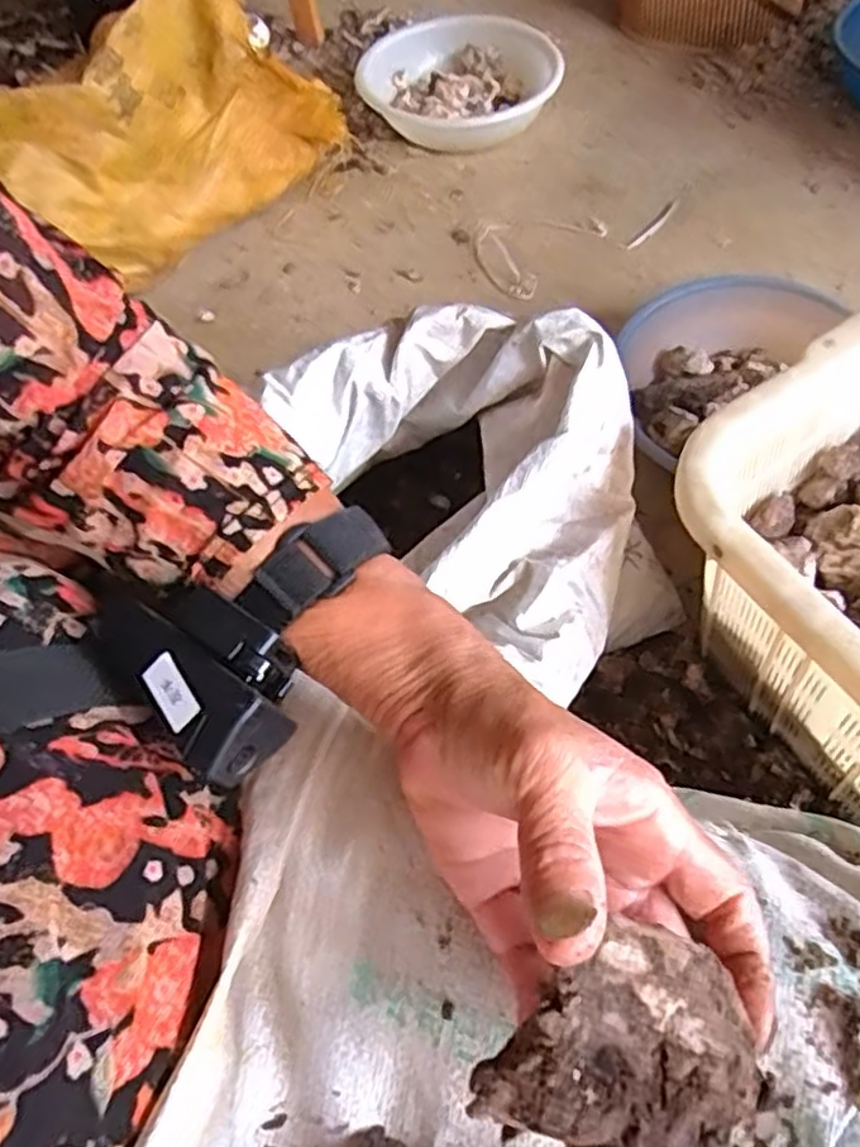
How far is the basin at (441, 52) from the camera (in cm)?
129.2
